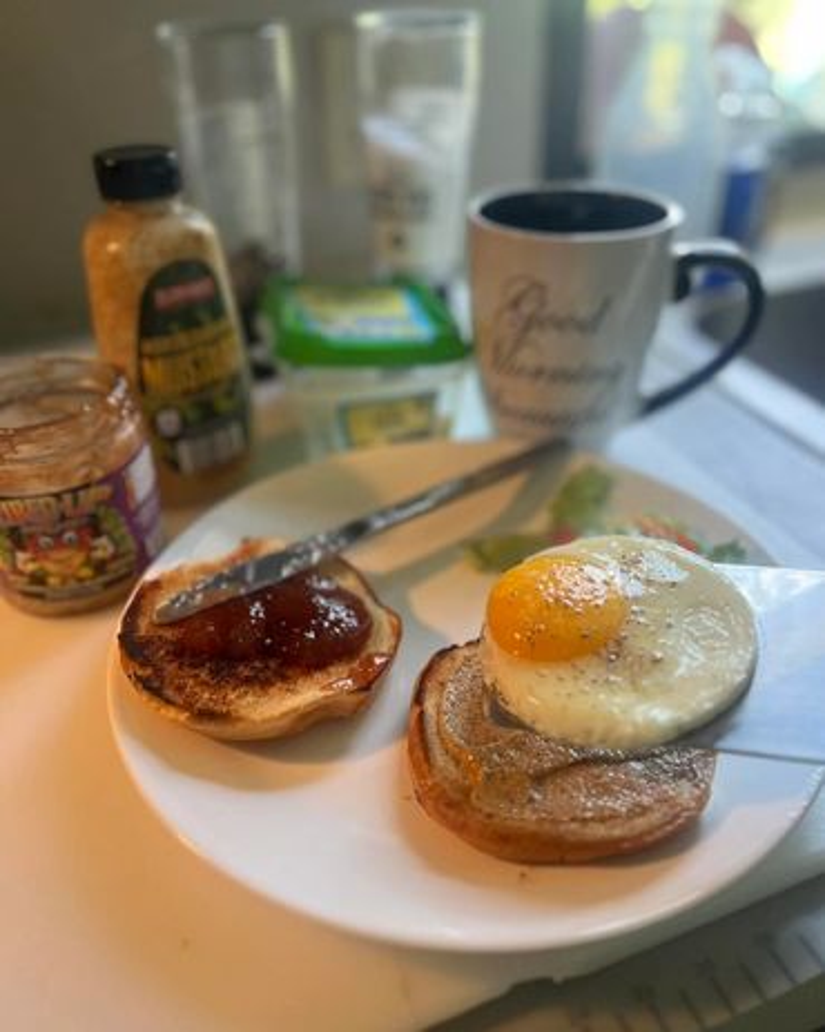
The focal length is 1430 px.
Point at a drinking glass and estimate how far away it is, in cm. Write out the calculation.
Location: (239, 143)
Edges: (217, 21), (257, 337)
Apparent size = √((257 − 217)² + (337 − 21)²) = 319 px
Real size ≈ 16.8 cm
Distance = focal length × real size ÷ apparent size = 1430 × 16.8 ÷ 319 = 75.3 cm
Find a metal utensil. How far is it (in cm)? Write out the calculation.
Location: (346, 533)
Edges: (154, 618), (565, 444)
Apparent size = √((565 − 154)² + (618 − 444)²) = 446 px
Real size ≈ 17.2 cm
Distance = focal length × real size ÷ apparent size = 1430 × 17.2 ÷ 446 = 55.1 cm
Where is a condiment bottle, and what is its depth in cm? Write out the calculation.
Location: (168, 319)
Edges: (123, 150), (212, 493)
Apparent size = √((212 − 123)² + (493 − 150)²) = 354 px
Real size ≈ 14.8 cm
Distance = focal length × real size ÷ apparent size = 1430 × 14.8 ÷ 354 = 59.8 cm
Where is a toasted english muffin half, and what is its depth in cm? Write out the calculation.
Location: (538, 776)
Edges: (409, 734), (687, 825)
Apparent size = √((687 − 409)² + (825 − 734)²) = 293 px
Real size ≈ 9.6 cm
Distance = focal length × real size ÷ apparent size = 1430 × 9.6 ÷ 293 = 46.9 cm
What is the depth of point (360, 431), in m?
0.671
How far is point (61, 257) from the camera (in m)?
0.778
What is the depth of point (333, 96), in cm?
79.3
